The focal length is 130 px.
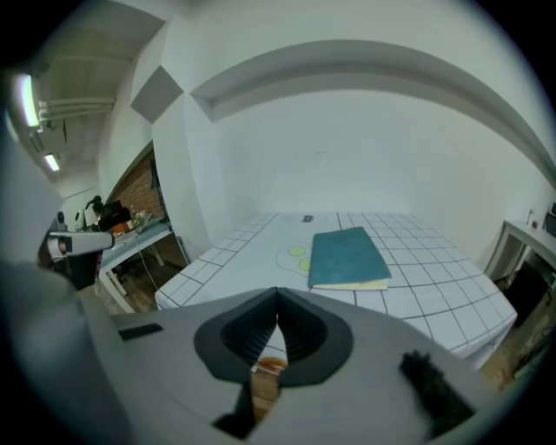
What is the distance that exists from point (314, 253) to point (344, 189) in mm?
394

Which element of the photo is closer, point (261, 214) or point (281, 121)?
point (281, 121)

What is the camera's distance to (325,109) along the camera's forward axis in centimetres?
44.5

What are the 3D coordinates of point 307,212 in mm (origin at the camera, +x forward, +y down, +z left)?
(652, -48, -148)

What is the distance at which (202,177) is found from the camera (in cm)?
61.1

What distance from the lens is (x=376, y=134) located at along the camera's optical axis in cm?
41.6

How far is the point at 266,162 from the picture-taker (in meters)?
0.624

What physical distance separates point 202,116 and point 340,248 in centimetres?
90.1

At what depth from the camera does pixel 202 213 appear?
626mm

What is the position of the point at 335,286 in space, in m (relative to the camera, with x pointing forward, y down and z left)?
(0.217, 0.119, -0.105)

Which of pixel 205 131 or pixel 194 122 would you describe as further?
pixel 205 131

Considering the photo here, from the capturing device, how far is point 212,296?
22.3cm

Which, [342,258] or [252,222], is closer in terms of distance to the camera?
[342,258]

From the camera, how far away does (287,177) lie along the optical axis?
2.043 feet

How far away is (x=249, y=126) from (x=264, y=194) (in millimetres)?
365

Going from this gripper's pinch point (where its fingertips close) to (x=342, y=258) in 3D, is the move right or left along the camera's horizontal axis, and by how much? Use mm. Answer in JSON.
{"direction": "right", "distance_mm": 153}

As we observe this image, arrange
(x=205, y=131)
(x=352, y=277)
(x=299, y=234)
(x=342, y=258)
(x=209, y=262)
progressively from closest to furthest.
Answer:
(x=352, y=277)
(x=342, y=258)
(x=209, y=262)
(x=299, y=234)
(x=205, y=131)

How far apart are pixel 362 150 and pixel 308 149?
23.8 cm

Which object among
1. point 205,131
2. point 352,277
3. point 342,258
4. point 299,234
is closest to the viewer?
point 352,277

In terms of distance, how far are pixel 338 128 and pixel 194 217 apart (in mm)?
844

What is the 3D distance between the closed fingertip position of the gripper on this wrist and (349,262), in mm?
225

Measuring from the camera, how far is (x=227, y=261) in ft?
1.098

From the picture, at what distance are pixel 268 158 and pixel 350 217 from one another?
47.5 centimetres

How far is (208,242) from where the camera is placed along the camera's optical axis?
69.4 cm

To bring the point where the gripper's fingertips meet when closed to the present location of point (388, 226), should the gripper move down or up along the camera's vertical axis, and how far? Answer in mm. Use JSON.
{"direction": "up", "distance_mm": 37}

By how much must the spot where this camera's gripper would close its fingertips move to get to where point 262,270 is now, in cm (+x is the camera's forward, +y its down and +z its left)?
(18.3, 5.9, 3.0)

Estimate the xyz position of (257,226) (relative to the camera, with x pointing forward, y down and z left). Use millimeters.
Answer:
(555, 19, 91)
